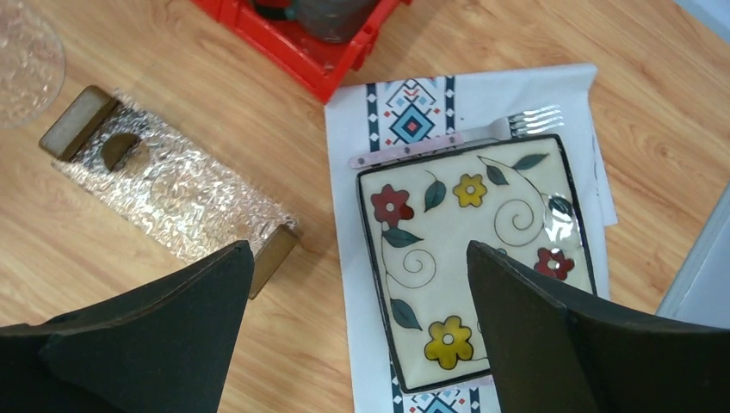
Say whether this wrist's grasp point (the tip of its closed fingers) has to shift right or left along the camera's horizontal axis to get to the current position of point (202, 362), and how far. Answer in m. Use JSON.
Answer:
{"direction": "left", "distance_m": 0.038}

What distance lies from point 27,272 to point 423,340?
1.196 feet

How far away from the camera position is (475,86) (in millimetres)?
366

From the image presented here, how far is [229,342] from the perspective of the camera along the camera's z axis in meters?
0.123

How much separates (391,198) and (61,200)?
301 millimetres

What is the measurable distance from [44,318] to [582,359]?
16.53 inches

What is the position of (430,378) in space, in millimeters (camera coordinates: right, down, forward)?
(65, 162, 342)

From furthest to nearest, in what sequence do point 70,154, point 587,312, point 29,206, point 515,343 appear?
1. point 29,206
2. point 70,154
3. point 515,343
4. point 587,312

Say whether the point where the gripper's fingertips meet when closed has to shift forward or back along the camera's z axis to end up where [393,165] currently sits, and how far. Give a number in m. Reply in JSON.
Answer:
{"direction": "forward", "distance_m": 0.195}

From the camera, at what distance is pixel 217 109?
35.2cm

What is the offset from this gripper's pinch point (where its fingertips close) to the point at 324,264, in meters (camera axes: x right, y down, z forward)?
(-0.030, 0.040, 0.208)

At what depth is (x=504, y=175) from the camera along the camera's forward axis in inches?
14.33

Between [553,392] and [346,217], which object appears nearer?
[553,392]

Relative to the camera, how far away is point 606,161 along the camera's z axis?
1.298 feet

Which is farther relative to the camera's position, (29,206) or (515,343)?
(29,206)

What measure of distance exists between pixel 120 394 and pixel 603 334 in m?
0.089

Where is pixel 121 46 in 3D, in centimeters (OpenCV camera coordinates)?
(-22.5, -14.8, 34.4)

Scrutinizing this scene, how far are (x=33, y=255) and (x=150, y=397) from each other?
35.2 centimetres

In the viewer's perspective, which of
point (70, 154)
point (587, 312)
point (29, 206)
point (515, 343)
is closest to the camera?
point (587, 312)

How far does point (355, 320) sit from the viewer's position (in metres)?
0.355

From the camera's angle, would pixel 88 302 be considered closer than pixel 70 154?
No

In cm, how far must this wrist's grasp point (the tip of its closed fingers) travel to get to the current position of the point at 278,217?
16.1

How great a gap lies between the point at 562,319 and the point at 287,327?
1.016ft

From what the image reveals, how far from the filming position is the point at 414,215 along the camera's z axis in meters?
0.354

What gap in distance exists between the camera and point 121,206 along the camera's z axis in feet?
0.910

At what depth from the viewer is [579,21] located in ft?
1.312

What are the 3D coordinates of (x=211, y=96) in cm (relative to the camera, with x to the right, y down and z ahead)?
(-14.3, -10.3, 35.1)
